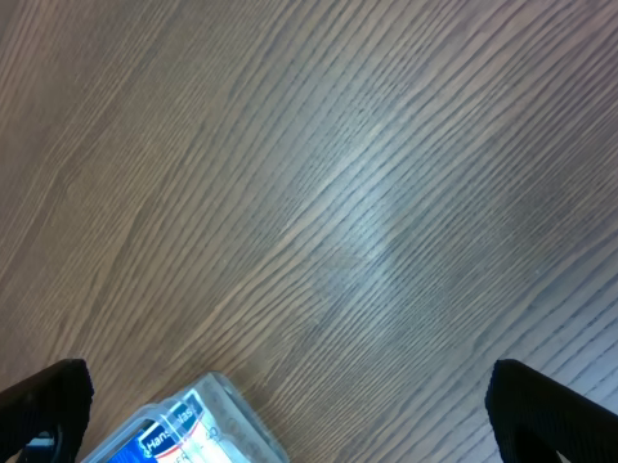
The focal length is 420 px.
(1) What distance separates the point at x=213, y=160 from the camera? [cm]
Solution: 36.7
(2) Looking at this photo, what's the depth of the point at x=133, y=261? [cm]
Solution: 40.1
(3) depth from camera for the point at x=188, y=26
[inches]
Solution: 14.2
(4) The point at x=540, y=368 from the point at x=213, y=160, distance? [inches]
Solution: 12.0
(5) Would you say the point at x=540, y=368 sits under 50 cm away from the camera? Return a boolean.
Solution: True
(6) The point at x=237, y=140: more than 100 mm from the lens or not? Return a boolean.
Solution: True
